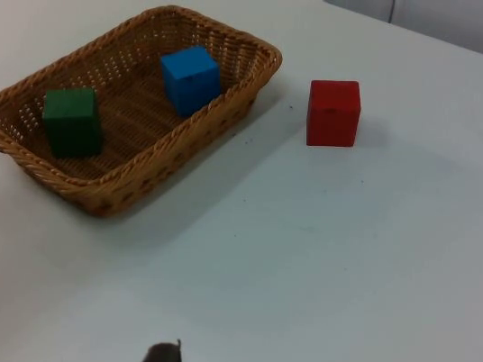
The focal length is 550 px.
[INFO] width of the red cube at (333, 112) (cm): 5.1
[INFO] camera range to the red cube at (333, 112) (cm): 55.5
